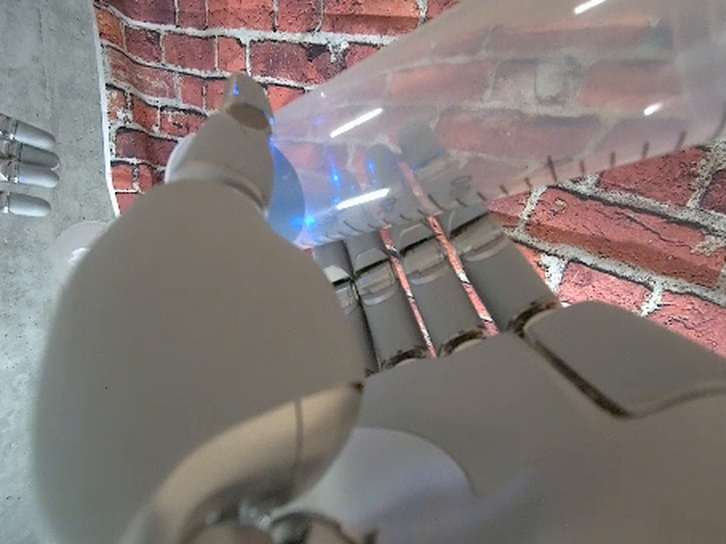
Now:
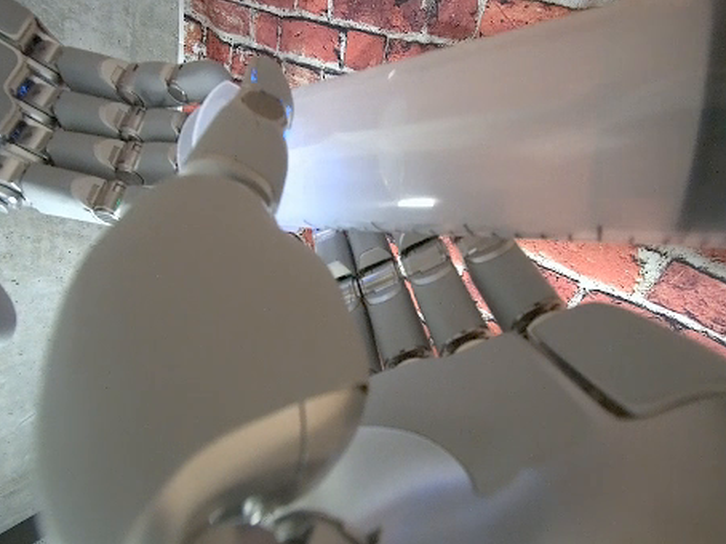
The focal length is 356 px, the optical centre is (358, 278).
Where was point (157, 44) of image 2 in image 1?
[80, 113]
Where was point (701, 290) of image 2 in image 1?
[596, 284]
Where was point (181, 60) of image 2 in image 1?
[106, 126]
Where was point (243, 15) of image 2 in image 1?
[168, 79]
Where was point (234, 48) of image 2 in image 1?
[161, 110]
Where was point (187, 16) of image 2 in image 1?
[109, 85]
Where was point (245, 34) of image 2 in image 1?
[171, 96]
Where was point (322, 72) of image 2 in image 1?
hidden
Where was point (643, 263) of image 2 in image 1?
[547, 267]
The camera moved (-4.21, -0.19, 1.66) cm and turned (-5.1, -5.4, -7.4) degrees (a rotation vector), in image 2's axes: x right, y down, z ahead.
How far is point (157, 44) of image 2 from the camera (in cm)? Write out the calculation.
In image 1: (80, 113)
Lens distortion: small, but non-square pixels can throw off triangulation
Depth: about 77.1 cm
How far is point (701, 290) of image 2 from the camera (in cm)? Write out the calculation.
In image 1: (596, 284)
Lens distortion: small
Corrected for the turn = (596, 284) rotated by (5.1, 5.4, 7.4) degrees = (647, 287)
Shift in x = 647 - 701 = -54 px
Pixels from centre = 647 - 358 = 289 px
Depth = (focal length * move right - pixels from centre * move ahead) / shift = (356 * (-4.21) - 289 * 1.66) / (-54) = (-1498.76 - 479.74) / (-54) = -1978.5 / (-54) = 36.6 cm
